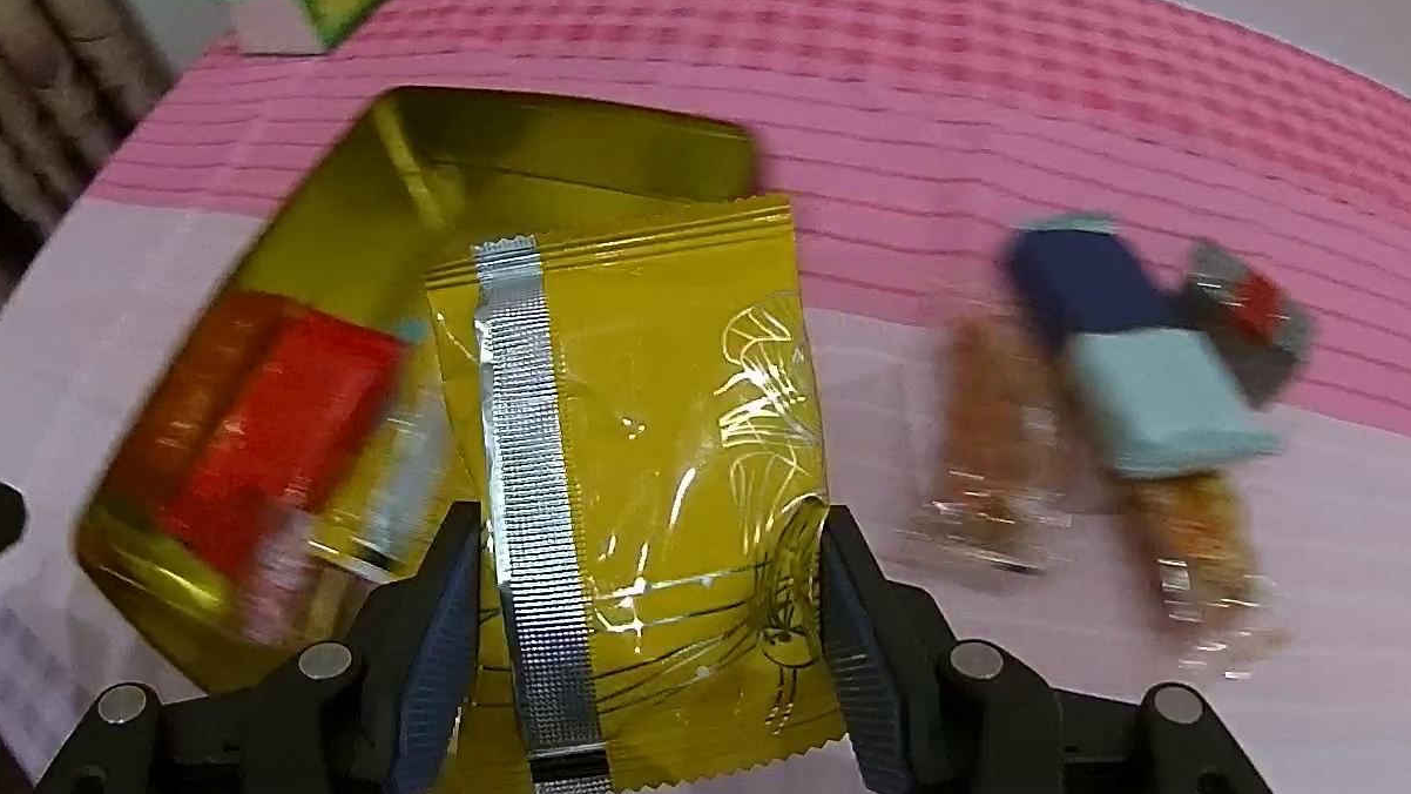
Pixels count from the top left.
For a 12 centimetres opening, is the yellow packet near (668, 340) narrow enough? Answer yes or no. Yes
Where along the depth axis is the yellow packet near (668, 340), counting from the camera? 11.8 centimetres
